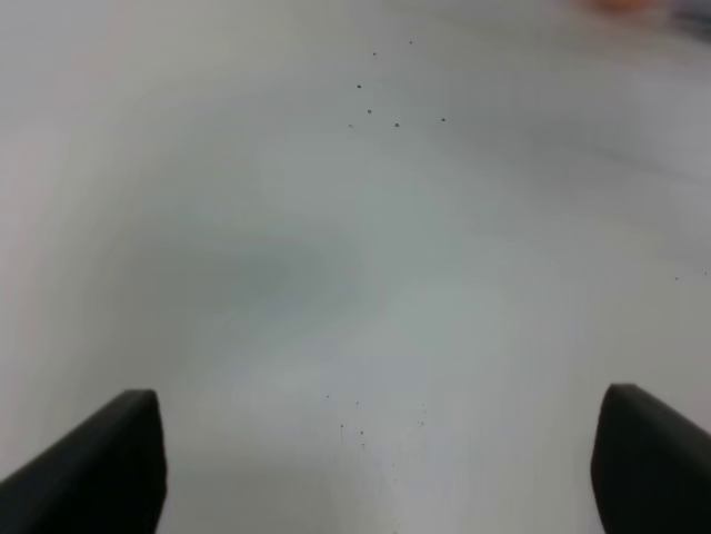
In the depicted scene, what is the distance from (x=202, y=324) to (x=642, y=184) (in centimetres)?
29.9

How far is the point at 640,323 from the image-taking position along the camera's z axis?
400mm

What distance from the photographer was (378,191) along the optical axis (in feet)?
1.448

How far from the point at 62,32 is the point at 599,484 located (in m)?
0.511

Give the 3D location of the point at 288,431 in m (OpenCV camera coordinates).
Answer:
(-0.039, 0.085, 0.361)

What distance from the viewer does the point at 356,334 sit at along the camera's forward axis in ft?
1.280

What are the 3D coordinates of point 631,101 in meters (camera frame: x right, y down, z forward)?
(0.194, -0.122, 0.489)

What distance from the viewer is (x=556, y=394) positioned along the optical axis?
0.377 meters

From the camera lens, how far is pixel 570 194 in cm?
44.6

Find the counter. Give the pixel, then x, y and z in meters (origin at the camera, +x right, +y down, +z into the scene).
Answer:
[334,279], at (-0.016, 0.005, 0.407)

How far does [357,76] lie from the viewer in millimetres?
492

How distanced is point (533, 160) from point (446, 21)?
0.143m

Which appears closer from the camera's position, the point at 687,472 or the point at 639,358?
the point at 687,472

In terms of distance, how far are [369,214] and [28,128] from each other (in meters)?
0.238

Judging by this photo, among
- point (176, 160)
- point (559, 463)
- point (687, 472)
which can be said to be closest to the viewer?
point (687, 472)

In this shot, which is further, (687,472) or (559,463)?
(559,463)

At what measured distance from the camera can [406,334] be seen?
391 millimetres

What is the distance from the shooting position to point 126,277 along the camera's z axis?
40.4 centimetres
